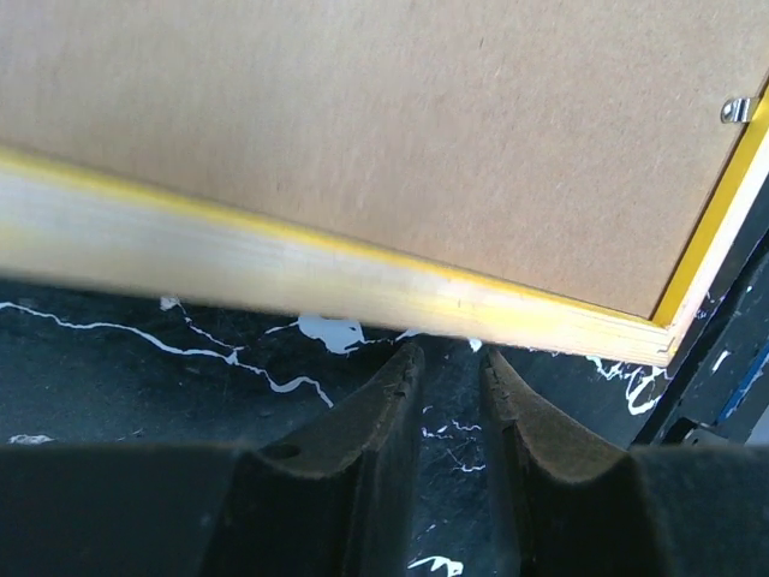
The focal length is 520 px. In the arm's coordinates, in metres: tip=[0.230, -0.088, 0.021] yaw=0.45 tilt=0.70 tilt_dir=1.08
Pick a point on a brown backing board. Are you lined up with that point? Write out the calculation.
Brown backing board: at (489, 135)
Going straight down, the gripper lands at: (436, 344)
Gap right in the picture ≈ 0.014 m
Gap up in the picture ≈ 0.060 m
Picture right, in the arm's axes = (cos(yaw), sin(yaw)) = (cos(0.45), sin(0.45)) = (0.900, 0.435)
Picture up, in the arm's axes = (-sin(yaw), cos(yaw)) = (-0.435, 0.900)
Move = gap right · picture right + gap up · picture up = 0.014 · (0.900, 0.435) + 0.060 · (-0.435, 0.900) = (-0.013, 0.060) m
New position = tip + move = (0.230, -0.088) + (-0.013, 0.060) = (0.217, -0.028) m
Distance to move = √((-0.013)² + 0.060²) = 0.061 m
Lined up (within 0.02 m)? 0.061 ≥ 0.02, so no
